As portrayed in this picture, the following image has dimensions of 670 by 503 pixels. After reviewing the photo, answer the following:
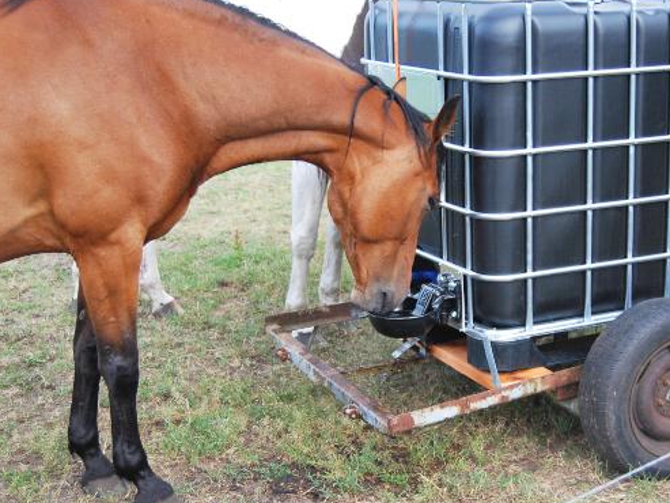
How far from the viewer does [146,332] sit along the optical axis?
525 cm

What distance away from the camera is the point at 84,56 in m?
3.12

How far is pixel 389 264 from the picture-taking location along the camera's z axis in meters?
3.34

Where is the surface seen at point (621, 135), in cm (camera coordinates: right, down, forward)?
(99, -40, 339)

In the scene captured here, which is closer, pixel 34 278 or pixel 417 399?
pixel 417 399

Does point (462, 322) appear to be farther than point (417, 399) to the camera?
No

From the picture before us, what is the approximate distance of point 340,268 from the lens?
5.03m

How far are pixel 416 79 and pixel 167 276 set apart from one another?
297 cm

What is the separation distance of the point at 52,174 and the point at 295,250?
6.60 ft

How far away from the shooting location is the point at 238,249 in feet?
21.0

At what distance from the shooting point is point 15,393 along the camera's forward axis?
4528 millimetres

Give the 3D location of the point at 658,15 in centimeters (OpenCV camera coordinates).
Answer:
(110, -80, 333)

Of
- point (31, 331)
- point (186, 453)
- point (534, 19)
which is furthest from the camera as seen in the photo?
point (31, 331)

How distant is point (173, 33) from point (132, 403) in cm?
124

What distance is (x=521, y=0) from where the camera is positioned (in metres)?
3.19

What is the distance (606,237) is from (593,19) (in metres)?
0.75

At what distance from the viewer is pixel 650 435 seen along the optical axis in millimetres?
3481

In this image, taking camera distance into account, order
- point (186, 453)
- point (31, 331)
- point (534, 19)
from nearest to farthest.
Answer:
point (534, 19) < point (186, 453) < point (31, 331)

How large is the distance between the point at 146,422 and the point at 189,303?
5.09ft

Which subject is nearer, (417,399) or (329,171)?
(329,171)

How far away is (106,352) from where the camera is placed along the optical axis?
3343mm

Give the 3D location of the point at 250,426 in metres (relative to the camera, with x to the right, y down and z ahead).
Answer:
(-0.34, 0.71, 4.10)

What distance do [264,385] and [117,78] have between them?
1.83 metres
